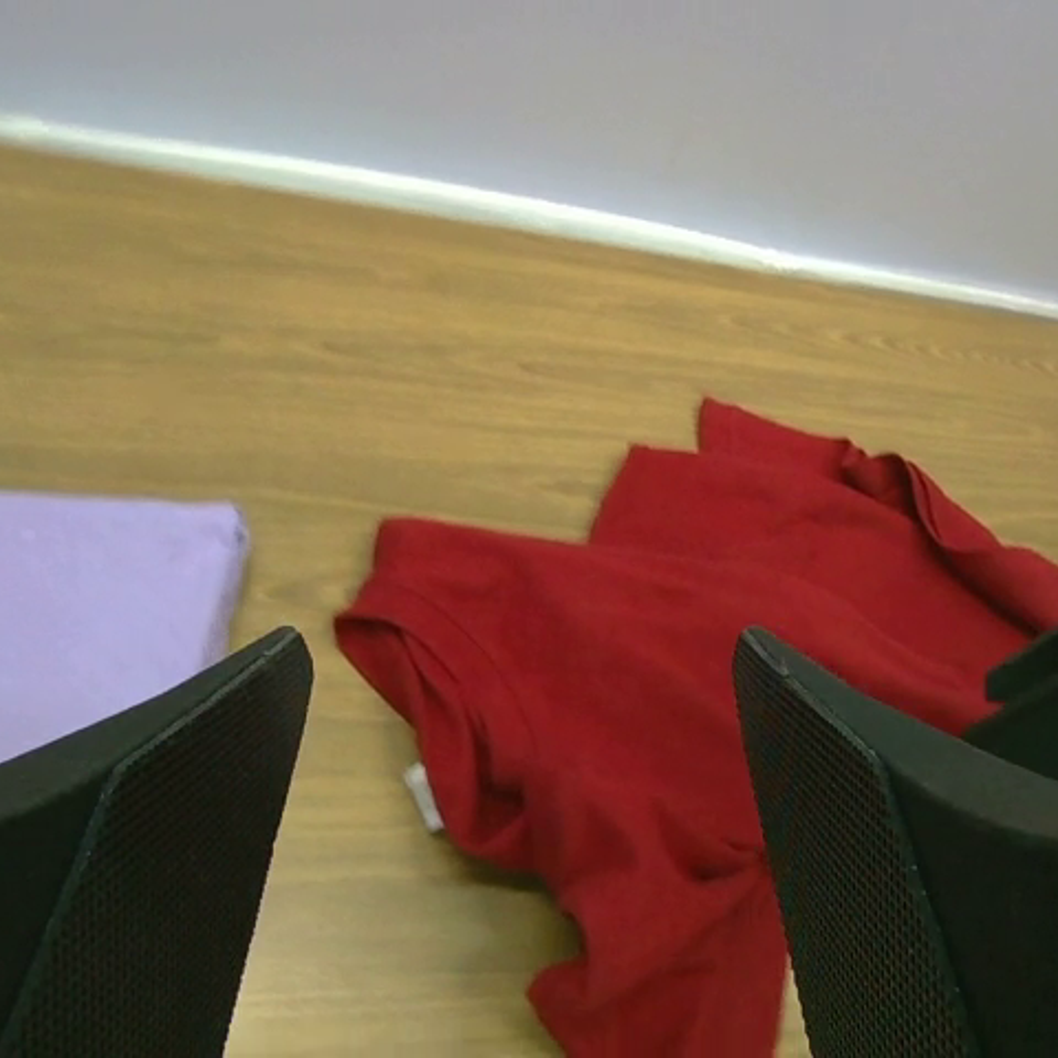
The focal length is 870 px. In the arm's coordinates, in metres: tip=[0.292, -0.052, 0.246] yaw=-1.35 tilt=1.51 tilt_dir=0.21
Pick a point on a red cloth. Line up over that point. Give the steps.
Red cloth: pixel (558, 677)
Where the gripper would land: (380, 938)
Gap right in the picture ≈ 0.066 m
Gap up in the picture ≈ 0.110 m
Picture right, in the arm's axes = (cos(yaw), sin(yaw)) = (cos(-1.35), sin(-1.35)) = (0.219, -0.976)
Picture up, in the arm's axes = (-sin(yaw), cos(yaw)) = (0.976, 0.219)
Move = gap right × picture right + gap up × picture up = 0.066 × (0.219, -0.976) + 0.110 × (0.976, 0.219) = (0.122, -0.040) m
New position = tip + move = (0.292, -0.052) + (0.122, -0.040) = (0.414, -0.092) m
Length of the move = √(0.122² + (-0.040)²) = 0.128 m
Lined up to begin with (within 0.02 m)? 0.128 ≥ 0.02, so no
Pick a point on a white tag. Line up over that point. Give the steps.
White tag: pixel (417, 776)
Where the gripper would land: (380, 938)
Gap right in the picture ≈ 0.008 m
Gap up in the picture ≈ 0.063 m
Picture right, in the arm's axes = (cos(yaw), sin(yaw)) = (cos(-1.35), sin(-1.35)) = (0.219, -0.976)
Picture up, in the arm's axes = (-sin(yaw), cos(yaw)) = (0.976, 0.219)
Move = gap right × picture right + gap up × picture up = 0.008 × (0.219, -0.976) + 0.063 × (0.976, 0.219) = (0.063, 0.006) m
New position = tip + move = (0.292, -0.052) + (0.063, 0.006) = (0.355, -0.046) m
Length of the move = √(0.063² + 0.006²) = 0.063 m
Lined up to begin with (within 0.02 m)? 0.063 ≥ 0.02, so no
